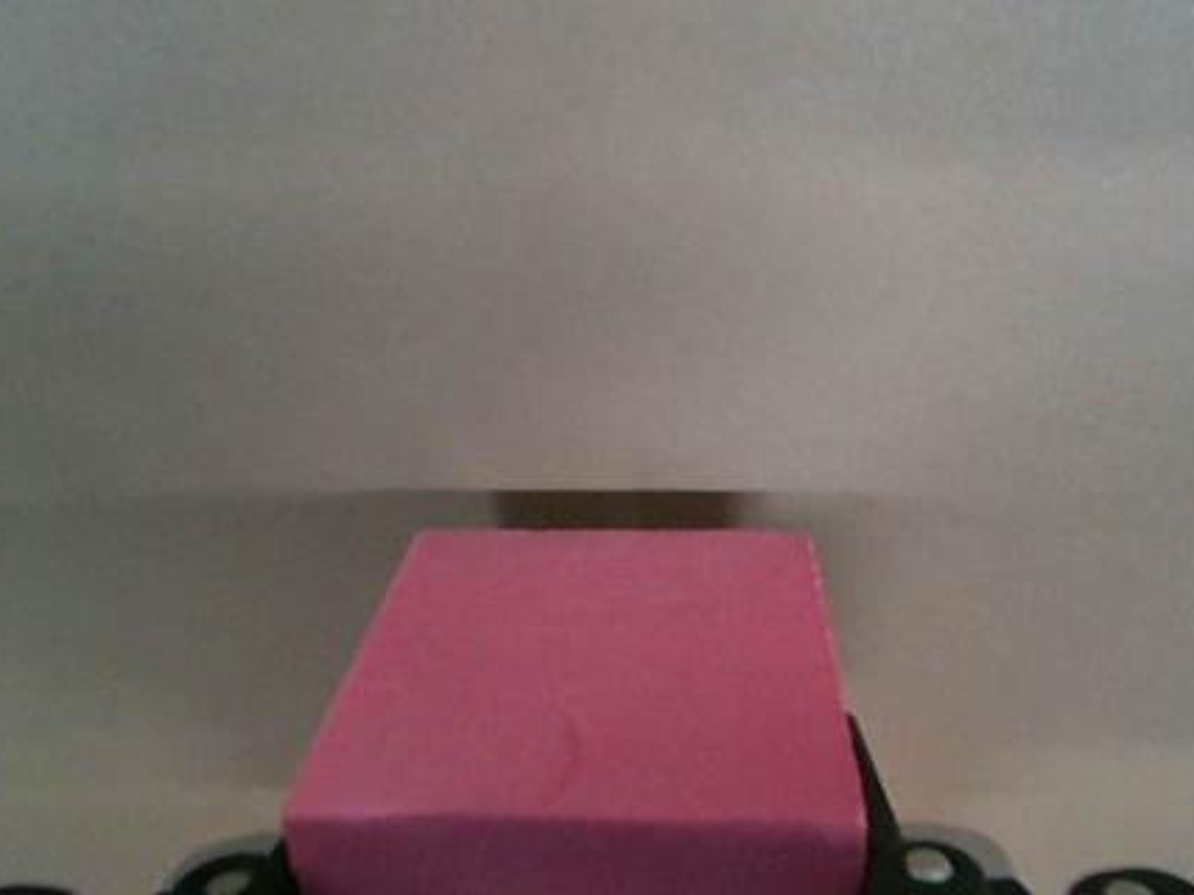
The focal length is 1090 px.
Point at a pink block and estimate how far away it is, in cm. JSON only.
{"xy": [574, 812], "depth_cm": 11.3}
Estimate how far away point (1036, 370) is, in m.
0.170
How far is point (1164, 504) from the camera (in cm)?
18.0
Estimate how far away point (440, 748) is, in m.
0.122
